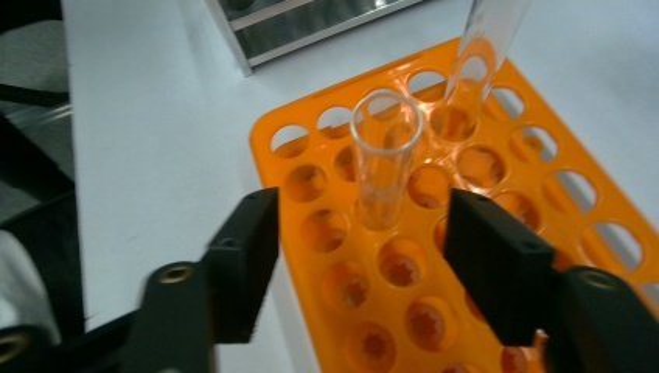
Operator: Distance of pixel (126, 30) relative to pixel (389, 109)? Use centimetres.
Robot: 29 cm.
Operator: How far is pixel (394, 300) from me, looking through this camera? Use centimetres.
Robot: 12 cm.
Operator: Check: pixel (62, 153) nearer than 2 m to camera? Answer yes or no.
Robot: Yes.
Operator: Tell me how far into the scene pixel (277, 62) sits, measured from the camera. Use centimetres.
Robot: 24 cm.
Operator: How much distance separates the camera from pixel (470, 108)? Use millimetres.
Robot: 131 mm.
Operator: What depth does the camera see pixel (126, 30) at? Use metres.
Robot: 0.27 m.
